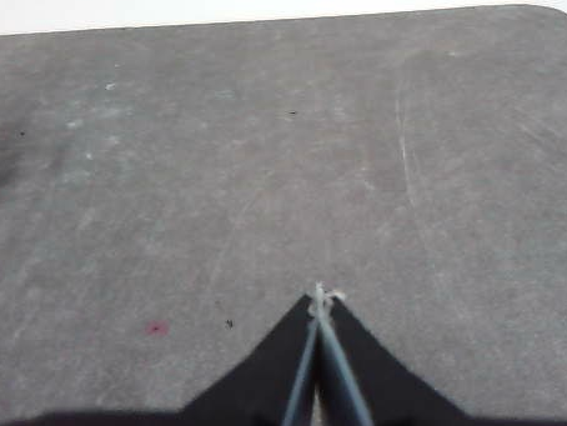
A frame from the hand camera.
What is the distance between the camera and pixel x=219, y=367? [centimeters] 26.7
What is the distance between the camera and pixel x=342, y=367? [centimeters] 9.3
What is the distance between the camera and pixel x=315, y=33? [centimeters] 66.7
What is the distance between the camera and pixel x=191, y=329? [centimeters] 28.8
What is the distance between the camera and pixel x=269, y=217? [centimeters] 36.2
